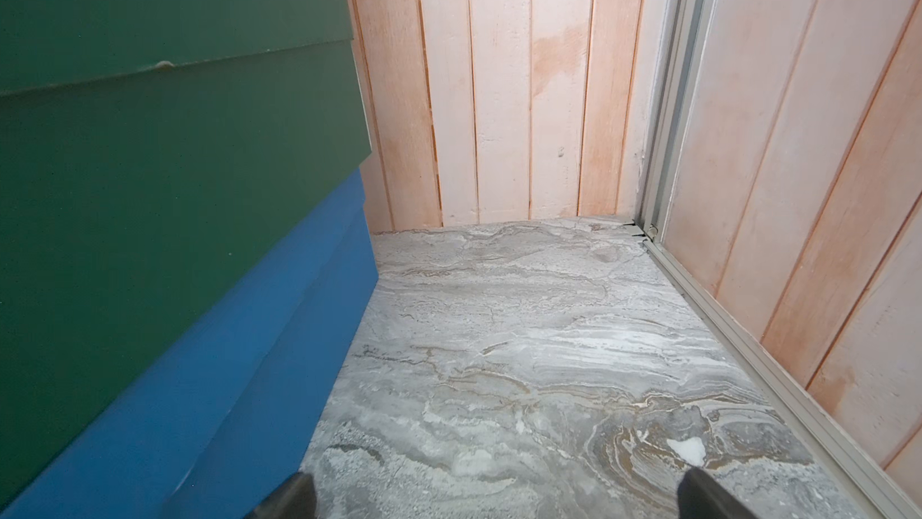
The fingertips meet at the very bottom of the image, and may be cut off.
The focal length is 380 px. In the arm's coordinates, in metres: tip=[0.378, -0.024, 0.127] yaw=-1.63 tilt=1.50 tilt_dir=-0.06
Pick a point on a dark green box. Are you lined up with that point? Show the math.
Dark green box: pixel (157, 151)
Spot straight below the gripper: below the picture
Gap right in the picture ≈ -0.116 m
Gap up in the picture ≈ 0.077 m
Picture right, in the arm's axes = (cos(yaw), sin(yaw)) = (cos(-1.63), sin(-1.63)) = (-0.059, -0.998)
Picture up, in the arm's axes = (-sin(yaw), cos(yaw)) = (0.998, -0.059)
Move = gap right × picture right + gap up × picture up = -0.116 × (-0.059, -0.998) + 0.077 × (0.998, -0.059) = (0.084, 0.111) m
Goal = tip + move = (0.378, -0.024) + (0.084, 0.111) = (0.462, 0.087) m
Distance to move = √(0.084² + 0.111²) = 0.139 m
Lined up (within 0.02 m)? 0.139 ≥ 0.02, so no
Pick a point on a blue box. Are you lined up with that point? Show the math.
Blue box: pixel (187, 413)
Spot straight below the gripper: below the picture
Gap right in the picture ≈ -0.124 m
Gap up in the picture ≈ 0.045 m
Picture right, in the arm's axes = (cos(yaw), sin(yaw)) = (cos(-1.63), sin(-1.63)) = (-0.059, -0.998)
Picture up, in the arm's axes = (-sin(yaw), cos(yaw)) = (0.998, -0.059)
Move = gap right × picture right + gap up × picture up = -0.124 × (-0.059, -0.998) + 0.045 × (0.998, -0.059) = (0.052, 0.121) m
Goal = tip + move = (0.378, -0.024) + (0.052, 0.121) = (0.430, 0.097) m
Distance to move = √(0.052² + 0.121²) = 0.132 m
Lined up (within 0.02 m)? 0.132 ≥ 0.02, so no
